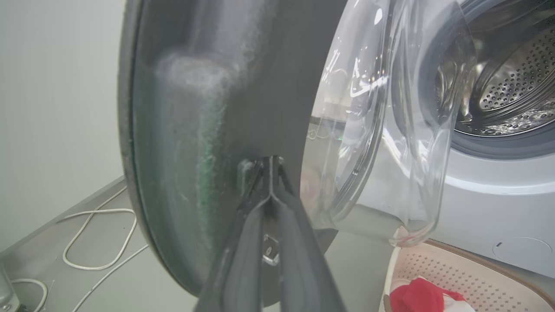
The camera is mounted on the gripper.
### how about the surface at (68, 28), is it farther than 30 centimetres from the camera
yes

### Give the depth of the surface at (37, 141) relative to the camera. A rough figure will do. Tell me briefly.
64 centimetres from the camera.

### nearer the camera? the surface at (503, 54) or the surface at (461, 141)
Tell me briefly.
The surface at (461, 141), I think.

### How far does the surface at (438, 294) lie from the point of view of this shot? A rough figure will do. Tell me briefly.
Maybe 43 centimetres.

### What is the distance between the surface at (37, 141) and the surface at (512, 225), measured point to point? A rough figure will do. Tell me briefly.
Just about 136 centimetres.

### Identify the one closer to the camera: the surface at (57, 17) or the surface at (512, 225). Tell me briefly.
The nearer one is the surface at (512, 225).

